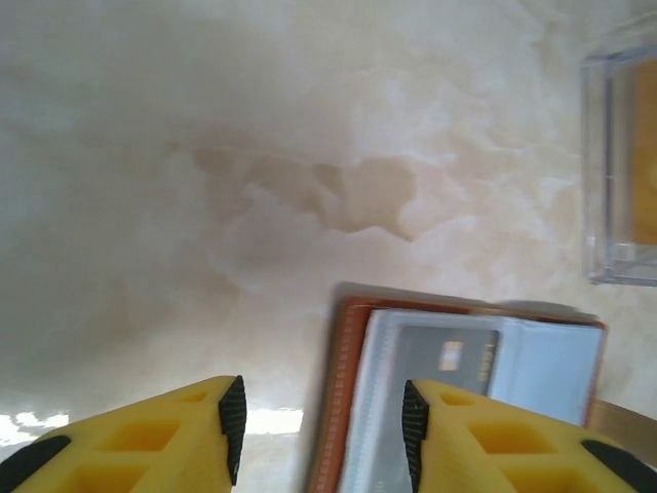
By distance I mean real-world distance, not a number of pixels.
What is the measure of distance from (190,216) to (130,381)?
0.157 ft

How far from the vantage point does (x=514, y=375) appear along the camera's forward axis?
0.551 feet

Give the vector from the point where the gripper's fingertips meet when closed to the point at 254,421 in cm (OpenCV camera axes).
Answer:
(-2.2, 2.0, 3.3)

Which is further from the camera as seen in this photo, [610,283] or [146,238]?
[610,283]

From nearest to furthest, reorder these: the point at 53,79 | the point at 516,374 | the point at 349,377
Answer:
the point at 53,79
the point at 349,377
the point at 516,374

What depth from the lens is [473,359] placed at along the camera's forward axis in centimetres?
15.5

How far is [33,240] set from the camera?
95 millimetres

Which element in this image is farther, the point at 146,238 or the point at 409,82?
the point at 409,82

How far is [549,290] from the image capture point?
0.19 metres

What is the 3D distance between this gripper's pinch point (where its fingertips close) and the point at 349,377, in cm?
4.0

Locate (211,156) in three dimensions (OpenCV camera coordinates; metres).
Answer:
(-0.030, -0.026, 0.111)

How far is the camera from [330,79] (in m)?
0.12

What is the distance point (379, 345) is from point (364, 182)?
54 millimetres

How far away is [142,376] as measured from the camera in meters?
0.11

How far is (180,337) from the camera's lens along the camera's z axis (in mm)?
114

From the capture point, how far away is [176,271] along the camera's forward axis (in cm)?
11.1

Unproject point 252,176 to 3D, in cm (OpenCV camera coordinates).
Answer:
(-2.0, -2.1, 11.7)

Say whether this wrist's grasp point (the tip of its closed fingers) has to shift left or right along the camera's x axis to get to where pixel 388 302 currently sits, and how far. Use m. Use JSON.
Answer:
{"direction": "right", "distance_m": 0.023}

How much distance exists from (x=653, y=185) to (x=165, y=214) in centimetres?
21.8

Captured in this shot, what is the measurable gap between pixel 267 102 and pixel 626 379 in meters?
0.25

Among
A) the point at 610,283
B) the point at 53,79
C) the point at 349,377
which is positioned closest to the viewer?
the point at 53,79

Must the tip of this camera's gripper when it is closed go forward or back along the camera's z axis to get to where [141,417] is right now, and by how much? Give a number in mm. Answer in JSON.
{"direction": "back", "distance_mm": 24}

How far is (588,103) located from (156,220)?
192mm

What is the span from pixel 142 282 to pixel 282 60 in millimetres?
74

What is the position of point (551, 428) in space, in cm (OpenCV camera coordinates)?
(3.8, 3.0, 6.6)

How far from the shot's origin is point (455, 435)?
6.4 cm
